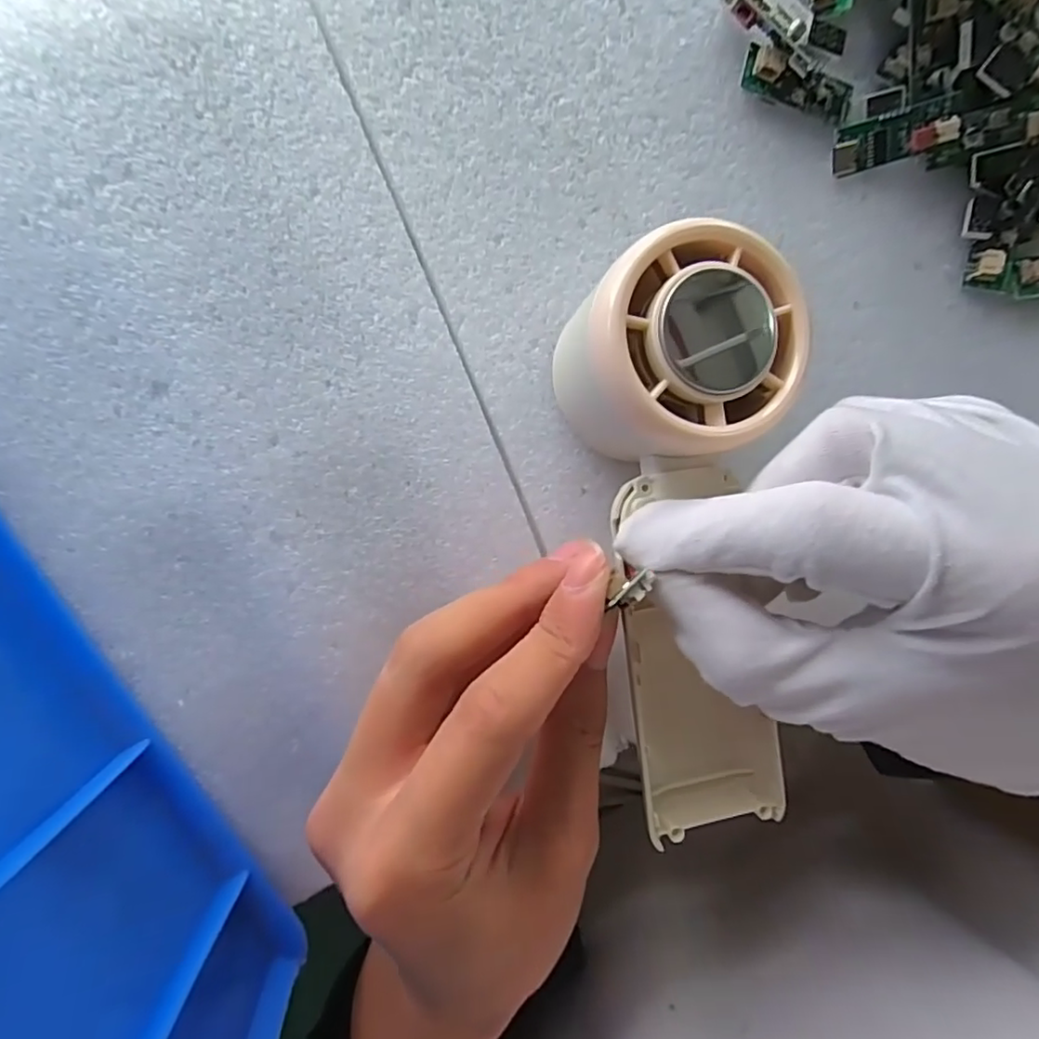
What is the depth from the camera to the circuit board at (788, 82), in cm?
19.2
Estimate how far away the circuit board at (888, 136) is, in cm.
19.5
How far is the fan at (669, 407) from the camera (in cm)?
17.6
